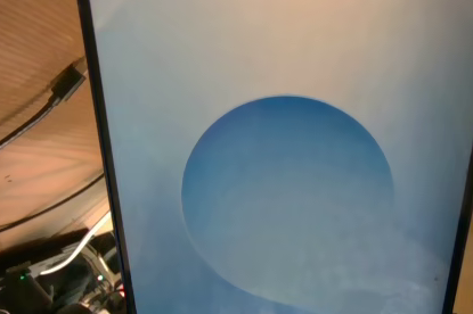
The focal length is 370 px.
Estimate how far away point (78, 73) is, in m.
0.255
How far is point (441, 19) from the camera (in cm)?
6.4
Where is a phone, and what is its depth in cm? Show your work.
Position in the image: (294, 105)
Opposite edges: (111, 200), (472, 200)
Span in pixels = 472 - 111 = 361 px
True span: about 7.2 cm
Distance from the camera = focal length * true span / span in pixels = 370 * 7.2 / 361 = 7.4 cm
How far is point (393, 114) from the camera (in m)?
0.069
